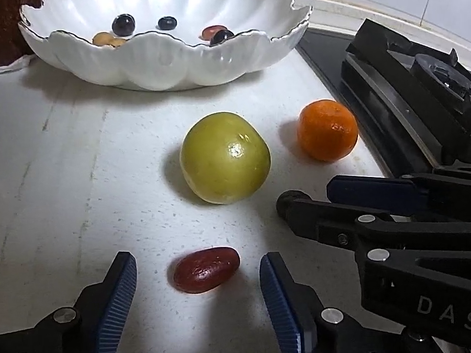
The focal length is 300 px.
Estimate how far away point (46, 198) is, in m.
0.17
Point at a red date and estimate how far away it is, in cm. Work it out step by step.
Position in the image: (206, 276)
Edge pixels: (172, 278), (239, 263)
Span in the image = √((239 − 172)² + (278 − 263)²) = 69 px
Physical span ≈ 3.2 cm
Distance from the camera = focal length × physical span ÷ span in the image = 300 × 3.2 ÷ 69 = 13.9 cm
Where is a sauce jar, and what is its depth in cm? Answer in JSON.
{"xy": [1, 1], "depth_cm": 21.9}
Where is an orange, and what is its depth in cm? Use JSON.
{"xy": [326, 130], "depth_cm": 18.0}
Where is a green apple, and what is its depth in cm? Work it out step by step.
Position in the image: (226, 157)
Edge pixels: (194, 123), (251, 195)
Span in the image = √((251 − 194)² + (195 − 123)²) = 92 px
Physical span ≈ 4.7 cm
Distance from the camera = focal length × physical span ÷ span in the image = 300 × 4.7 ÷ 92 = 15.3 cm
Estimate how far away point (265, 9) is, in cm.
30.6
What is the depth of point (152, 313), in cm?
12.9
